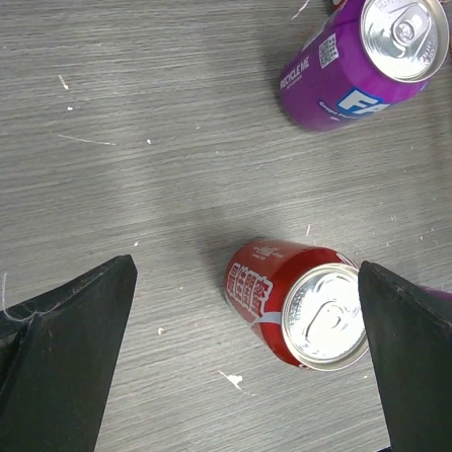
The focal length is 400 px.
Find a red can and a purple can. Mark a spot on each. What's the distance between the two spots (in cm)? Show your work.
Red can: pixel (295, 292), depth ≈ 18.4 cm
Purple can: pixel (376, 52), depth ≈ 20.0 cm
Gap across the image ≈ 12.7 cm
Depth gap = 20.0 − 18.4 = 1.6 cm
Straight-line distance = √(gap across the image² + depth gap²) = √(12.7² + 1.6²) = 12.8 cm
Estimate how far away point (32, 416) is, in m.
0.080
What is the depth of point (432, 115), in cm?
34.2
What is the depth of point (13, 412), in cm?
7.4
